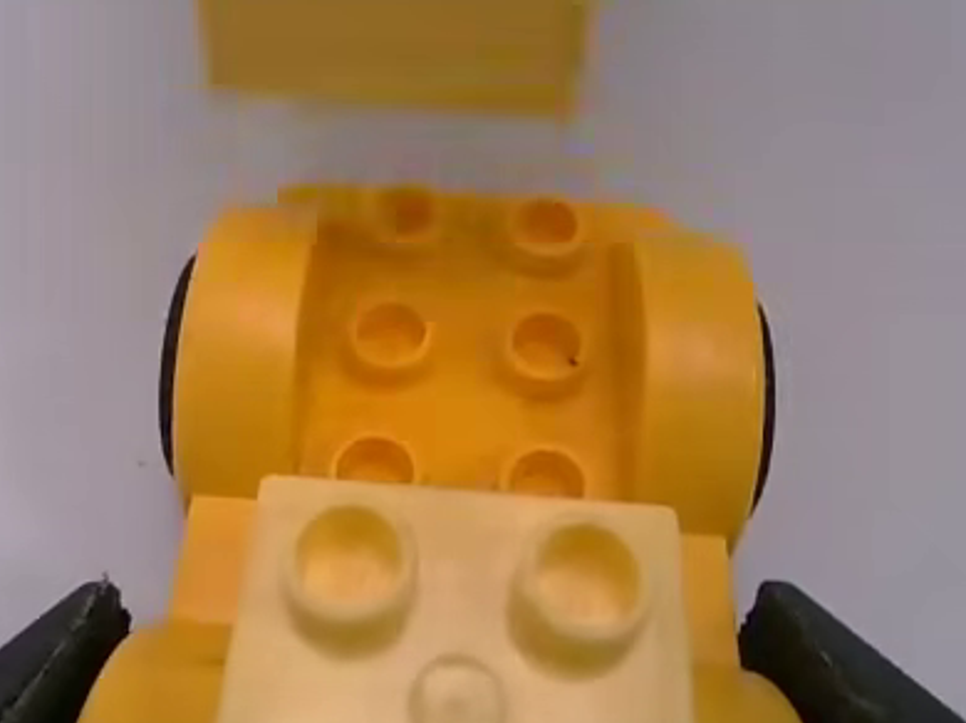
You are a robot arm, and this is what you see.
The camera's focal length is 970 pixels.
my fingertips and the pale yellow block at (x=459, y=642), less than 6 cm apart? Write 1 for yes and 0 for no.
1
